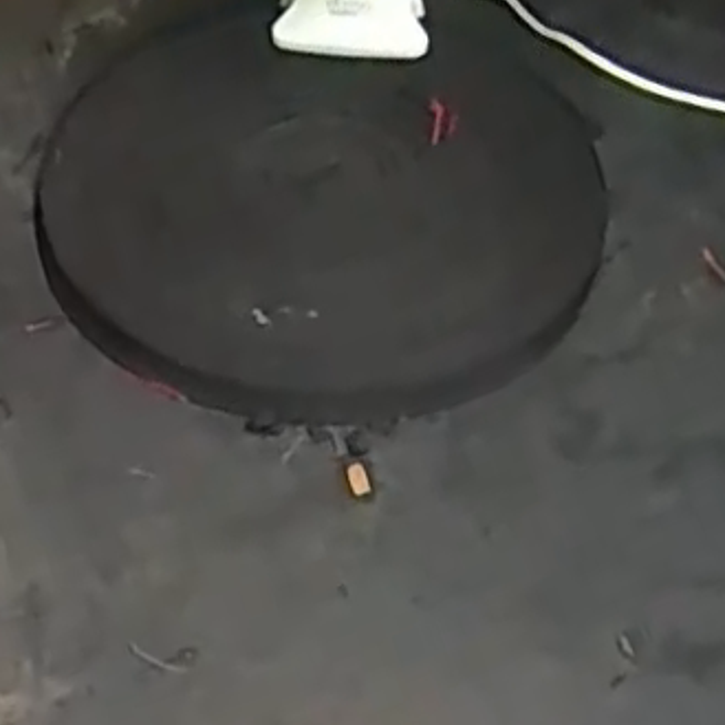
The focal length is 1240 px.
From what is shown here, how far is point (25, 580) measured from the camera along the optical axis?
47.5cm

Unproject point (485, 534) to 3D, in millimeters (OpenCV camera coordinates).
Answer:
(51, 72, 513)

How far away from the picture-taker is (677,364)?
1.941 feet

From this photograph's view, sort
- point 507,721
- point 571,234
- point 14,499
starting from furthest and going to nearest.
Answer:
point 571,234 → point 14,499 → point 507,721

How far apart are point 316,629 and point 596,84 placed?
39.5 cm

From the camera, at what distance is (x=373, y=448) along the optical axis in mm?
541

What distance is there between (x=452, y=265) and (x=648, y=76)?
0.744 feet

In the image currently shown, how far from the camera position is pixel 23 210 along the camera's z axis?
2.071 feet

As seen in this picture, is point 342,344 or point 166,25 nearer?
point 342,344

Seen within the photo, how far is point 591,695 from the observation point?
0.46 metres

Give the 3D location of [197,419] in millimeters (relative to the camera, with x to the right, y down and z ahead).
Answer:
(-73, 25, 540)

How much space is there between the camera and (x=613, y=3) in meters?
0.81

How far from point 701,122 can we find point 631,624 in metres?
0.34

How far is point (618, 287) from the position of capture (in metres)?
0.62

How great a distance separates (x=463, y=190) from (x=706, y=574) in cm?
22.8

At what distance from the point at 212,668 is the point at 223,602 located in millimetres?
31

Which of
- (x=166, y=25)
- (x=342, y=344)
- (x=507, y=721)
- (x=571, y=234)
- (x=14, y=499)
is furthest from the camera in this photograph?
(x=166, y=25)

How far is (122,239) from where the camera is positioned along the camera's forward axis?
59.4cm

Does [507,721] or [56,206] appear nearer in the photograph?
[507,721]

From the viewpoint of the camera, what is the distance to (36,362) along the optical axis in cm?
55.8

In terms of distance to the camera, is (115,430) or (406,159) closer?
(115,430)

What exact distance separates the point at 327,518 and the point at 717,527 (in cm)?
16.3

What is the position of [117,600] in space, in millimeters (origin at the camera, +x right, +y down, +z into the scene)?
(-96, 93, 473)
